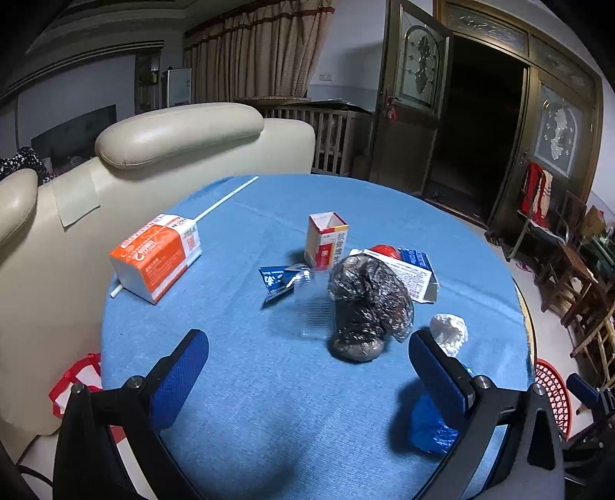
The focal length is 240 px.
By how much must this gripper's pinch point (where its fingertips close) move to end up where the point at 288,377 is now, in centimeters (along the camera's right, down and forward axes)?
(-1.9, 9.0, 11.0)

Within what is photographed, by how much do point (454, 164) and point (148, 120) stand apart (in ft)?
11.349

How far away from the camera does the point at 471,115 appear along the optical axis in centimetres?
205.8

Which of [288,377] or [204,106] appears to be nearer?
[288,377]

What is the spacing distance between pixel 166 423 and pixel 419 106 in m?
2.426

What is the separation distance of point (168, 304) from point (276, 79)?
10.493 ft

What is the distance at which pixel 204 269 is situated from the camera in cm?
36.4

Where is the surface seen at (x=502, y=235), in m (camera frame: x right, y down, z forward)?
(2.007, -0.287, 1.797)

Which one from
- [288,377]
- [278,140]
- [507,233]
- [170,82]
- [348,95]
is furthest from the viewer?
[170,82]

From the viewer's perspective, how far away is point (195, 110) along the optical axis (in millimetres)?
493

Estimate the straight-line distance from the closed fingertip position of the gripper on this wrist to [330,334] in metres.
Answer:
0.168

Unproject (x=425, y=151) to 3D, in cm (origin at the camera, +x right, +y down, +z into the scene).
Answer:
(119.7, -113.1, 197.5)

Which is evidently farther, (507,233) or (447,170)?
(447,170)

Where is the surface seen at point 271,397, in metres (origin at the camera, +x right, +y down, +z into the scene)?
(-0.036, 0.140, 0.220)

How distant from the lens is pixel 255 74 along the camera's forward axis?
8.387 feet

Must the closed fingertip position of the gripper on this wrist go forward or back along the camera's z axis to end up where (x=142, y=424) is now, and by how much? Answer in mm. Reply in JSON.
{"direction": "back", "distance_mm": 84}

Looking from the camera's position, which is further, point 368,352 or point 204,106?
point 204,106

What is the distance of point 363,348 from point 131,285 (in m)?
0.336

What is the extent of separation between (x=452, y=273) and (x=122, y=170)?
0.776 meters

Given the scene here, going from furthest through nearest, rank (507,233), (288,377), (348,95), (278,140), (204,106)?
(348,95), (507,233), (278,140), (204,106), (288,377)

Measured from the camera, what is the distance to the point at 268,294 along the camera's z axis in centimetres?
33.0

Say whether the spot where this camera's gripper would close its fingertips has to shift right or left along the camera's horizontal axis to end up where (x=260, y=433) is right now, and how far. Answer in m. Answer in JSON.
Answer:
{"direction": "left", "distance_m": 0.045}

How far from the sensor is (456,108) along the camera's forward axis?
213.0cm

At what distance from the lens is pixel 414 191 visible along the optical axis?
7.411 ft

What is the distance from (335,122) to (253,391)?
219.7 cm

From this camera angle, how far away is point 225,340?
27.0 centimetres

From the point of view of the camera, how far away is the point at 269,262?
0.394m
